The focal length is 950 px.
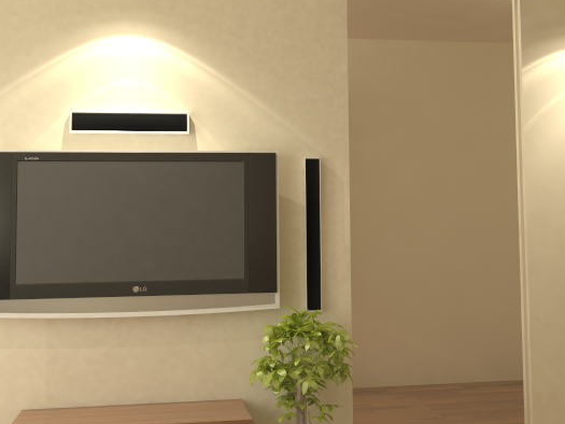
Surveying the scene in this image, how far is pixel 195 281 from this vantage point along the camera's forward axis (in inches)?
180

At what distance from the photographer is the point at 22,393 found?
15.0 ft

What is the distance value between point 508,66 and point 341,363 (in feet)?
15.6

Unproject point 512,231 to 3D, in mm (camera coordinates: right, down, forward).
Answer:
(2025, 177, 8302)

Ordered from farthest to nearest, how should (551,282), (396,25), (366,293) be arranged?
(366,293) → (396,25) → (551,282)

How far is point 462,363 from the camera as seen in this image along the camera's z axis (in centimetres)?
821

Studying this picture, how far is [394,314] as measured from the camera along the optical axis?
814 cm

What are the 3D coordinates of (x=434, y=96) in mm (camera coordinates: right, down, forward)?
(1327, -1011, 8239)

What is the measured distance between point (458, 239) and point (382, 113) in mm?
1280

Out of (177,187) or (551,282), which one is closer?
(177,187)

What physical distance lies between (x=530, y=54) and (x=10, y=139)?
2.67 meters

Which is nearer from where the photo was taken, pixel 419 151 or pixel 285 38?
pixel 285 38

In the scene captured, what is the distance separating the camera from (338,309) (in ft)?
15.7

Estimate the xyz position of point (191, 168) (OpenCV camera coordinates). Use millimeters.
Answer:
(-433, -210, 4588)

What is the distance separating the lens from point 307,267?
15.5 ft

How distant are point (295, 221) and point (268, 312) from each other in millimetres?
466

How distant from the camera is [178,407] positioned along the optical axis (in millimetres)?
4520

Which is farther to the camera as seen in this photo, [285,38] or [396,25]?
[396,25]

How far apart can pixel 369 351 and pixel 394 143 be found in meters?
1.78

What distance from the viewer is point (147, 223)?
14.9 feet

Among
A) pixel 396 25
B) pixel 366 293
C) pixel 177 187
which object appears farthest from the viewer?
pixel 366 293

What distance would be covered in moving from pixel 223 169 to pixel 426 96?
4.02m

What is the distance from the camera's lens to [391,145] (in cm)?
818
